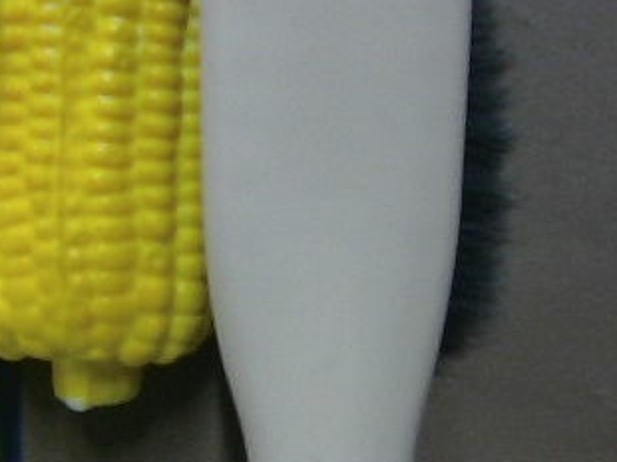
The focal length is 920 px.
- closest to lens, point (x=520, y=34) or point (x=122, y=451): point (x=520, y=34)
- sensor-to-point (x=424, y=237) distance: 0.12 metres
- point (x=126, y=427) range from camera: 0.21 metres
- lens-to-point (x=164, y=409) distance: 0.20 metres
